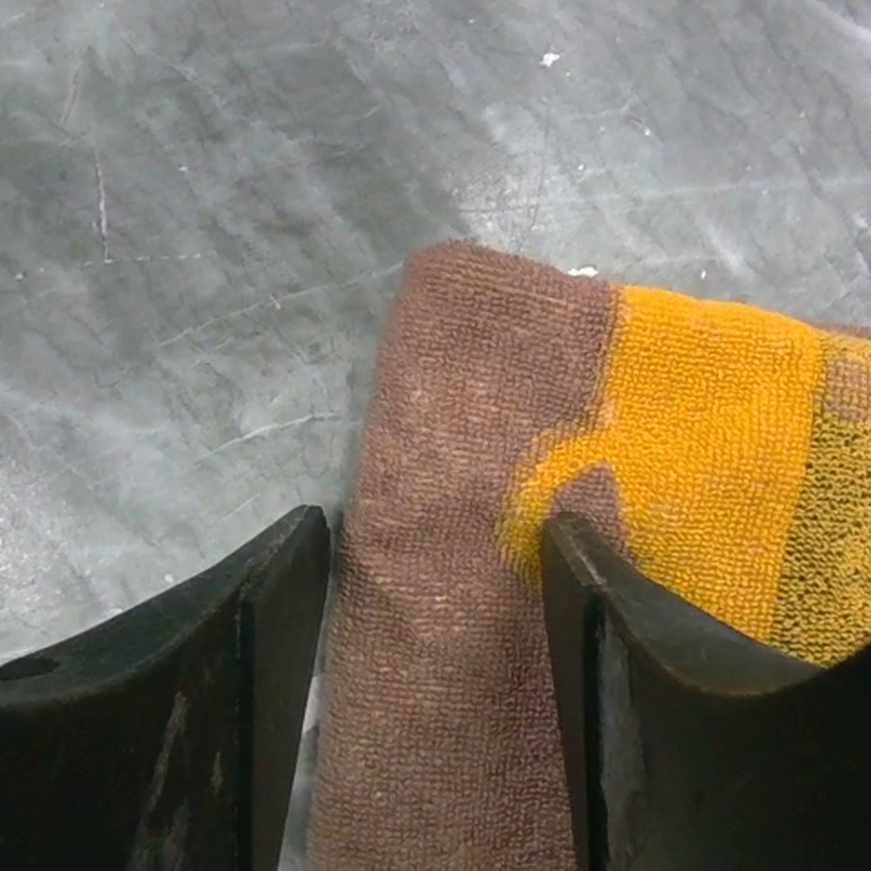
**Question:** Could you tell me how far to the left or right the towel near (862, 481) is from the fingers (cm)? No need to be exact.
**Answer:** 8 centimetres to the right.

